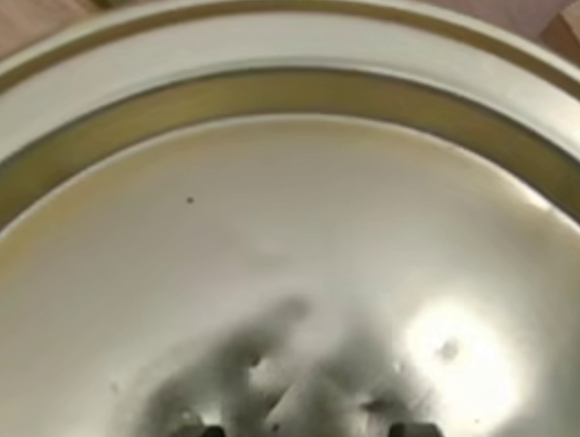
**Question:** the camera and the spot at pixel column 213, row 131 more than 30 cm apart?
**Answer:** No.

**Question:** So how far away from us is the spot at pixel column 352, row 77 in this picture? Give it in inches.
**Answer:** 5.5

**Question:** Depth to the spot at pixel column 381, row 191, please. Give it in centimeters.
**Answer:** 14.1

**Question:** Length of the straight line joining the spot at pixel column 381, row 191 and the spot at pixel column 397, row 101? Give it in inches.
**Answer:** 0.6

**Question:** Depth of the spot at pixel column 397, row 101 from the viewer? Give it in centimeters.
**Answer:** 14.0

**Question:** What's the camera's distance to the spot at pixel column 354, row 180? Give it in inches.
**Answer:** 5.6

